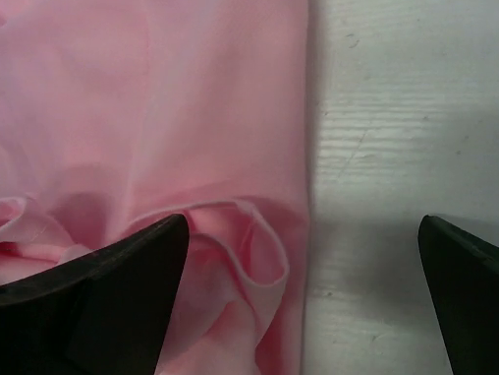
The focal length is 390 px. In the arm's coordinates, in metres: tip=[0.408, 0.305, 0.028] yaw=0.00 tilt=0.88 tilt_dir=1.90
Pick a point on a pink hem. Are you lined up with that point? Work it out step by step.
Pink hem: at (168, 83)
Going straight down, the gripper lands at: (306, 213)
Gap right in the image ≈ -0.058 m
Gap up in the image ≈ 0.054 m
Image right, in the arm's axes = (cos(yaw), sin(yaw)) = (cos(0.00), sin(0.00)) = (1.000, 0.000)
Image up, in the arm's axes = (-sin(yaw), cos(yaw)) = (0.000, 1.000)
Move = gap right × image right + gap up × image up = -0.058 × (1.000, 0.000) + 0.054 × (0.000, 1.000) = (-0.058, 0.054) m
Target = tip + move = (0.408, 0.305) + (-0.058, 0.054) = (0.350, 0.359) m
Distance to move = √((-0.058)² + 0.054²) = 0.079 m
Lined up (within 0.02 m)? 0.079 ≥ 0.02, so no
